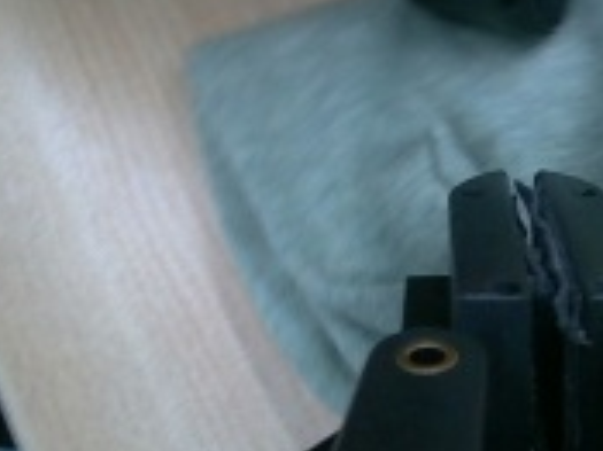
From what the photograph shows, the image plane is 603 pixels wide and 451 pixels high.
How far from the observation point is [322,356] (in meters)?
0.115

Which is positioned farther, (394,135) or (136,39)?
(136,39)

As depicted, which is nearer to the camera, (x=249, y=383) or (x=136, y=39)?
(x=249, y=383)

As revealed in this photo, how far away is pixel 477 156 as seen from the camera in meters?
0.110

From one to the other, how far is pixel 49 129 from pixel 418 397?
0.369 feet

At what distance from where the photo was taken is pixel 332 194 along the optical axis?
116 mm

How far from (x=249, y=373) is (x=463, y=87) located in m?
0.060

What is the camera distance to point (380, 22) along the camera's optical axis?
12.3 cm

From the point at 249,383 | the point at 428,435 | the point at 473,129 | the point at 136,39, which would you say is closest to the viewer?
the point at 428,435

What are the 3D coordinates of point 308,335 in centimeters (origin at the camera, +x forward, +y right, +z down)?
(11.7, 0.2, 1.7)

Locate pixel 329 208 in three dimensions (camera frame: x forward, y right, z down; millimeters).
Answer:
(116, 5, -3)

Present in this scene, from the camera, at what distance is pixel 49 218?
0.480 feet

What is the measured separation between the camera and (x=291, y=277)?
118mm

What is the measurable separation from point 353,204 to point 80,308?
55mm

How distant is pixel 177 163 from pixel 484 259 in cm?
8.3

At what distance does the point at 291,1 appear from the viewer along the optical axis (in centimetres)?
14.8

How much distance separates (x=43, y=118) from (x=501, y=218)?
0.101 m

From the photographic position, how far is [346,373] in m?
0.114

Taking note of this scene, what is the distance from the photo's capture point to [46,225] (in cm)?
14.6

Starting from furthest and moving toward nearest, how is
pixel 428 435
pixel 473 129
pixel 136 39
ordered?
1. pixel 136 39
2. pixel 473 129
3. pixel 428 435

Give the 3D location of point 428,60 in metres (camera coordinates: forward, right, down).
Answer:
(0.116, 0.020, -0.026)

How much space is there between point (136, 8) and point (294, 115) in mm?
50

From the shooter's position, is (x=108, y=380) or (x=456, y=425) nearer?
(x=456, y=425)
